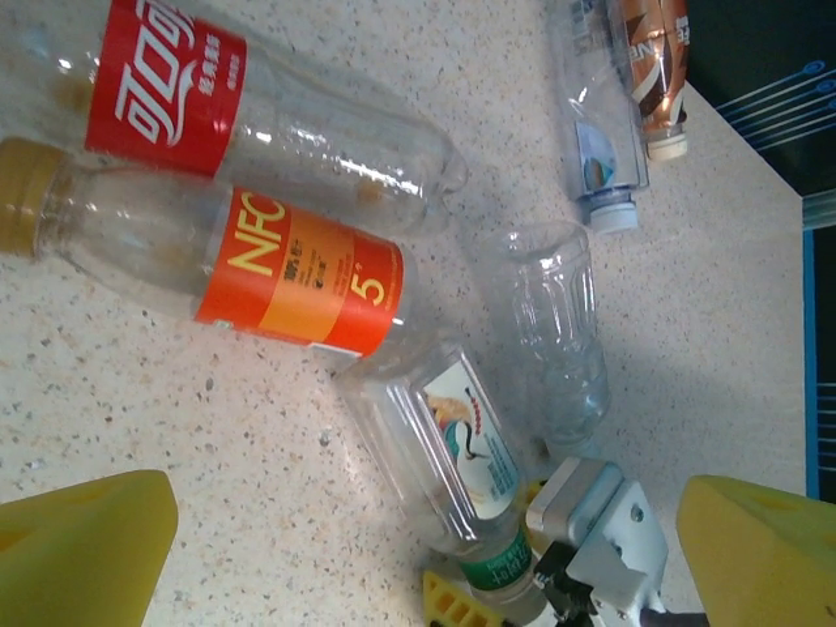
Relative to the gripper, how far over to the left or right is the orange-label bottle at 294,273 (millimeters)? Left 51 millimeters
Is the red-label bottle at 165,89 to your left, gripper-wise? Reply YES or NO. YES
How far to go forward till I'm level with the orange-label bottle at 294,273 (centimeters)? 11.3 centimeters
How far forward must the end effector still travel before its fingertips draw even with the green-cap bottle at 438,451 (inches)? 4.2 inches
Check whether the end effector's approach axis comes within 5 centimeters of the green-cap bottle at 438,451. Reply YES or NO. NO
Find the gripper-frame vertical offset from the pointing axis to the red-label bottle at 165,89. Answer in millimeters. Up 62 millimeters
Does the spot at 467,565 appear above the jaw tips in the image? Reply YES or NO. NO
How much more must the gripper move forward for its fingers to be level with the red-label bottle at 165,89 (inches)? 4.8 inches
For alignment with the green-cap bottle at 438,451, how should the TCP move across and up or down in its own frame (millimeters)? Right 6 millimeters, down 86 millimeters
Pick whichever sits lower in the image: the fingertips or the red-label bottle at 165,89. The fingertips
